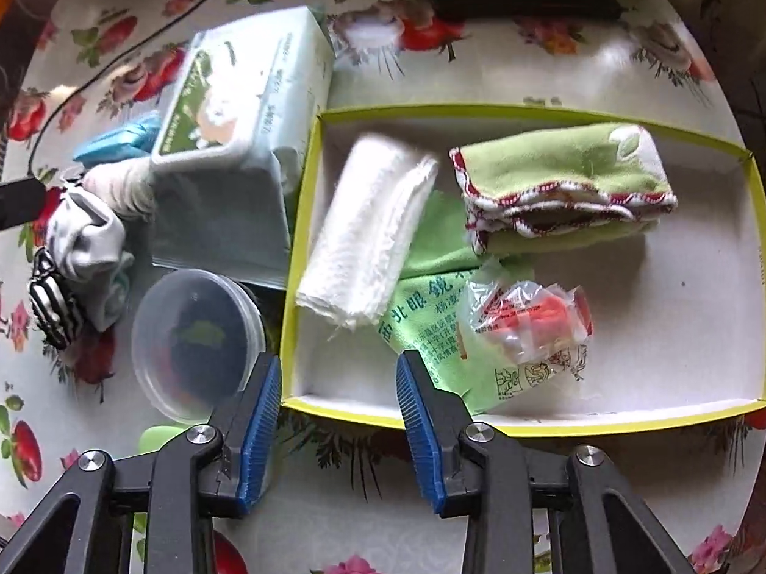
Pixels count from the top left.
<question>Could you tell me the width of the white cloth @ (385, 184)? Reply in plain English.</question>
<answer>0.042 metres wide.</answer>
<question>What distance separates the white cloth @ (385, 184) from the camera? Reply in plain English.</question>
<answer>That's 0.181 metres.</answer>
